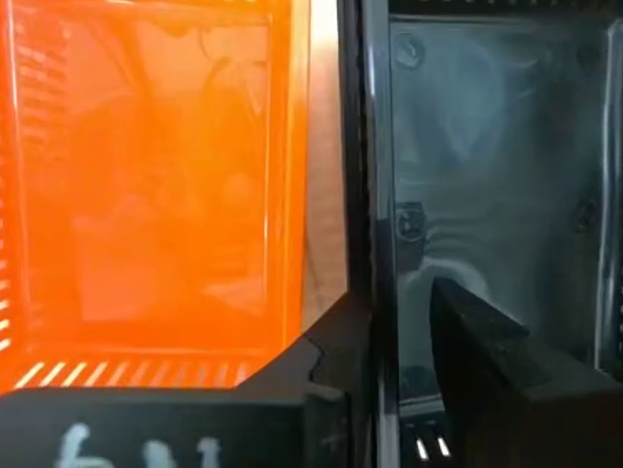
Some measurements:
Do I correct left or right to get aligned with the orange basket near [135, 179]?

Left

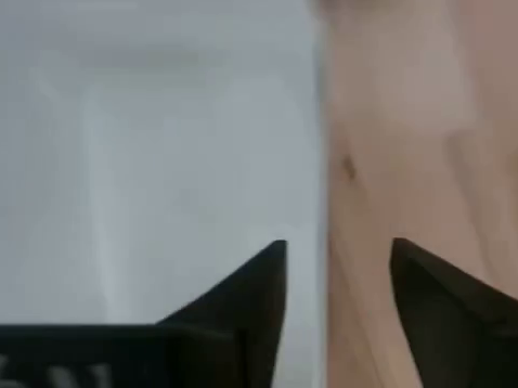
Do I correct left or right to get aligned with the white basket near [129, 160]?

Left

